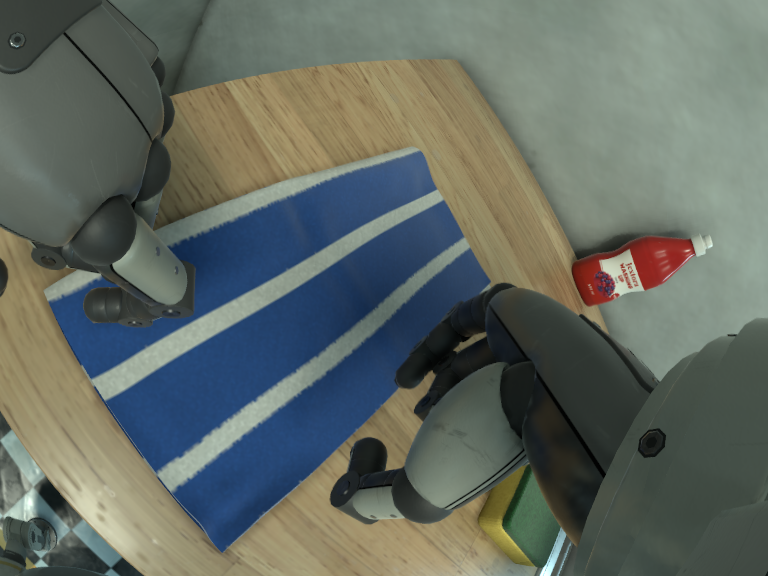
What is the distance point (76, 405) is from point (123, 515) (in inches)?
2.11

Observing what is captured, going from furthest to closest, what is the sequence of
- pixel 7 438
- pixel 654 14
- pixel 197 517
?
pixel 7 438
pixel 654 14
pixel 197 517

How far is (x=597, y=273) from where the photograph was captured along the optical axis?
47.1 centimetres

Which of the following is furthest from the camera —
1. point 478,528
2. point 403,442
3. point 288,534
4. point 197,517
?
point 478,528

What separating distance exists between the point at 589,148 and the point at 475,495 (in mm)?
526

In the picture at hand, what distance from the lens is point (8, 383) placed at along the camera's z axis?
3.68 inches

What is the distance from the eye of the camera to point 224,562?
131 millimetres

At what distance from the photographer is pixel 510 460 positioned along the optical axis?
0.228ft

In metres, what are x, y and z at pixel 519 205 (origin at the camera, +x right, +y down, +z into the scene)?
(0.176, -0.107, 0.443)

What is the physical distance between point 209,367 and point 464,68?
0.539 m

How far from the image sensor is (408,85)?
1.170 ft

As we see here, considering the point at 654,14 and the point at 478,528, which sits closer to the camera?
the point at 478,528

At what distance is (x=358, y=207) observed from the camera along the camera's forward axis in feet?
0.823

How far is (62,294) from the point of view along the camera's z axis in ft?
0.377

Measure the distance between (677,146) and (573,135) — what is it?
15.9 centimetres

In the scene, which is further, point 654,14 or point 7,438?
point 7,438

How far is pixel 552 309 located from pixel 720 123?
518mm

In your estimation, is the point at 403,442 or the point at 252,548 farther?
the point at 403,442

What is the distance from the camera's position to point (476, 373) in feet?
0.264

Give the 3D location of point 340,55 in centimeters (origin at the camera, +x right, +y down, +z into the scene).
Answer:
(-8.1, -43.1, 57.9)

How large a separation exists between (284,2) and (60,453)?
2.628ft

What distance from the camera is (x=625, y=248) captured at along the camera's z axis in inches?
17.35

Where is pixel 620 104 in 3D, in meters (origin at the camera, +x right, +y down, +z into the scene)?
(0.326, -0.253, 0.384)
